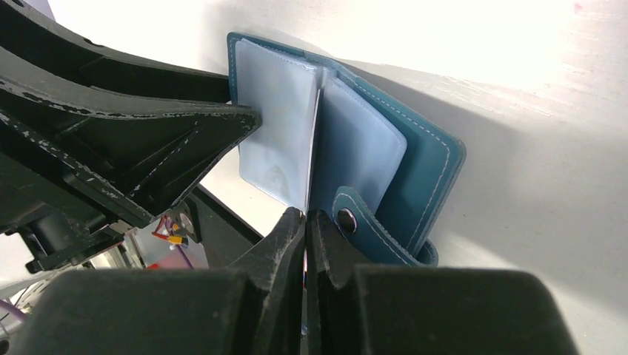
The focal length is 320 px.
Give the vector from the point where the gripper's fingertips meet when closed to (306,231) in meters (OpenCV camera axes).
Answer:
(0.000, 0.004, -0.024)

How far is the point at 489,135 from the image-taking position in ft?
0.38

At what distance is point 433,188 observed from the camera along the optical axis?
11.5cm

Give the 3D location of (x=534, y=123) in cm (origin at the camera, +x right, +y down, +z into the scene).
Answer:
(7.4, -1.8, 10.5)

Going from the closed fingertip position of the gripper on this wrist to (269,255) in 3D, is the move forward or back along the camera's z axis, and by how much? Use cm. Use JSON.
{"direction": "back", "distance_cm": 6.2}

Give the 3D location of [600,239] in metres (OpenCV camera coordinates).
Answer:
(0.097, 0.021, 0.106)

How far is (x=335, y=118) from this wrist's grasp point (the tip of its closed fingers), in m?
0.05

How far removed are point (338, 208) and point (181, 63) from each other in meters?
0.20

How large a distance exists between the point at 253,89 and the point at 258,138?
3.1 centimetres

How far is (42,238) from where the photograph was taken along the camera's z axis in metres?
0.33

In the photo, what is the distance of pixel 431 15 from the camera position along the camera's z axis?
0.370ft

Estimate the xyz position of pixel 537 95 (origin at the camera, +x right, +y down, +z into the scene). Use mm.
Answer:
(72, -26, 101)

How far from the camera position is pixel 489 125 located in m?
0.12

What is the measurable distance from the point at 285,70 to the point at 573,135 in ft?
0.41

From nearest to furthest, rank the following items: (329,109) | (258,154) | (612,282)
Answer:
(612,282) < (329,109) < (258,154)

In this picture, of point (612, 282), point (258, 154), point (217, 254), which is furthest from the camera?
point (217, 254)

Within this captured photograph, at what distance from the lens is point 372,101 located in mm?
130

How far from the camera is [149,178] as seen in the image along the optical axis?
16.5 centimetres

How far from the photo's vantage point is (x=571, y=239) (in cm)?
11.2

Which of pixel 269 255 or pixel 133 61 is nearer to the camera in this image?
pixel 269 255

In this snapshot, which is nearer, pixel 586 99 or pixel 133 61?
pixel 586 99

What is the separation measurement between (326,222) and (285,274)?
0.04 metres

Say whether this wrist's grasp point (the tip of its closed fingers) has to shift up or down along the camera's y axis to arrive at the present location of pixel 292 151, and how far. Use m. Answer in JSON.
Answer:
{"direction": "up", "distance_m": 0.033}

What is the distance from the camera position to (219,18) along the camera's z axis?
0.20 metres

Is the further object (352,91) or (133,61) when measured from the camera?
(133,61)

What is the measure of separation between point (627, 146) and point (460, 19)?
0.205 feet

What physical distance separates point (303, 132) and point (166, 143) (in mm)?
71
